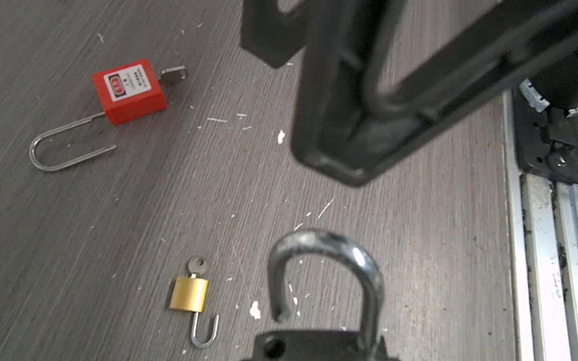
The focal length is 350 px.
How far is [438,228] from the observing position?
28.3 centimetres

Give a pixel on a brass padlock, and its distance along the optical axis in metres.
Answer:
[189,294], 0.237 metres

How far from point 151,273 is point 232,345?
73mm

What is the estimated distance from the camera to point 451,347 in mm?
243

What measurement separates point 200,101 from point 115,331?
0.181m

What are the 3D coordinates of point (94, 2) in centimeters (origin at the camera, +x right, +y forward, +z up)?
(-18.9, 36.3, 16.4)

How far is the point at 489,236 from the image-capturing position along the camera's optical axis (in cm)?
28.4

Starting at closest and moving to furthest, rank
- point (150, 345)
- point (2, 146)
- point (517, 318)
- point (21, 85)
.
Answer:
point (150, 345), point (517, 318), point (2, 146), point (21, 85)

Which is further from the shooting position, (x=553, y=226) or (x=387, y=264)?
(x=553, y=226)

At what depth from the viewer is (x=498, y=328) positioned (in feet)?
0.825

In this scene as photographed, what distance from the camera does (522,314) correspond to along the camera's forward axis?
257 mm

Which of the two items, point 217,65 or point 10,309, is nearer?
point 10,309

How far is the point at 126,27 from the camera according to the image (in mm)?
353

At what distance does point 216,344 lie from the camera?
234mm

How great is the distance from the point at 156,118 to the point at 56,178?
85 millimetres

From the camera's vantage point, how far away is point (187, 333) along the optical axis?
236 mm

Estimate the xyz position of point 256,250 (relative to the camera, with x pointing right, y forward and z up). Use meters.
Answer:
(-0.022, 0.264, -0.049)

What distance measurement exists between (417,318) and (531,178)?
176 mm
